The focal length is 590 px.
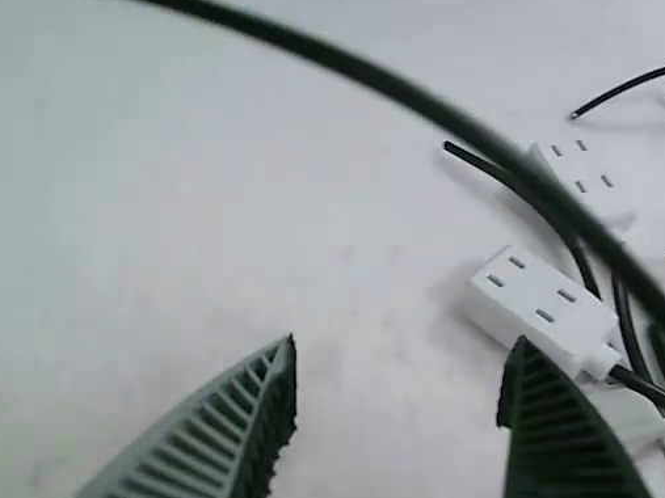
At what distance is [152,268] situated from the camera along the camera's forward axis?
263mm

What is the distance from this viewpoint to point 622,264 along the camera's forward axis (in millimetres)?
245

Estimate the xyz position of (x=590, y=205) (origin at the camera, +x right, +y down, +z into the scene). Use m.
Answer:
(0.107, -0.018, 0.248)

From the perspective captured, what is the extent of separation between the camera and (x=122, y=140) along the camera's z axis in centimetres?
32.2

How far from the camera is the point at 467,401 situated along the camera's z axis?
0.697 feet

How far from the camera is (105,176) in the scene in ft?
1.000

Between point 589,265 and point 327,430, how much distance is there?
0.125 meters

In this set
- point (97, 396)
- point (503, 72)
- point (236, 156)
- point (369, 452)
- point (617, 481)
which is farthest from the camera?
point (503, 72)

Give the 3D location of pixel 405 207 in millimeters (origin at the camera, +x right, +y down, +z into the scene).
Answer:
(34, -19, 276)

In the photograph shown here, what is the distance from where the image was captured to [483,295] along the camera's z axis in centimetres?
22.2

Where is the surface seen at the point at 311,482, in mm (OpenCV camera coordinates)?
(-7, 78, 198)

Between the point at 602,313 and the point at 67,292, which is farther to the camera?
the point at 67,292

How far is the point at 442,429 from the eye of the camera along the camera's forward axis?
8.14 inches

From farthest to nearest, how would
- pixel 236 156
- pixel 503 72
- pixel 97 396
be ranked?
1. pixel 503 72
2. pixel 236 156
3. pixel 97 396

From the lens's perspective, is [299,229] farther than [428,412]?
Yes

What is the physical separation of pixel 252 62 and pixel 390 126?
0.106 metres

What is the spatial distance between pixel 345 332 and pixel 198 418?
0.138m

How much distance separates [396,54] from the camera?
1.177 ft

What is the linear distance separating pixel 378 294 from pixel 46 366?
0.442 feet

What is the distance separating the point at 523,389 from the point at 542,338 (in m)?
0.110

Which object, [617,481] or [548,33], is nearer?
[617,481]

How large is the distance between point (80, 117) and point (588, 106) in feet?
0.912

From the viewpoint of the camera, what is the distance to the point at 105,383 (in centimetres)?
22.7
